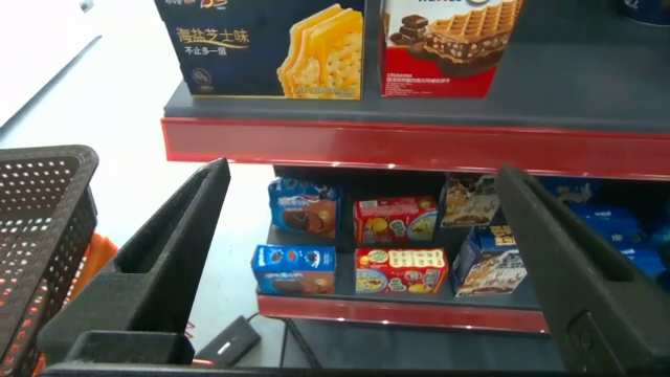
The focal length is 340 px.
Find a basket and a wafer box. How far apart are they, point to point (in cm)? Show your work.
Basket: at (36, 281), depth ~ 26.1 cm
Wafer box: at (445, 37), depth ~ 26.0 cm
Gap across the image ~ 36.5 cm
Depth gap = 26.1 - 26.0 = 0.1 cm
Straight-line distance = sqrt(gap across the image**2 + depth gap**2) = sqrt(36.5**2 + 0.1**2) = 36.5 cm
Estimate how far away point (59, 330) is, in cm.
6.6
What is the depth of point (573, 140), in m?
0.278
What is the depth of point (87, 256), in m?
0.342
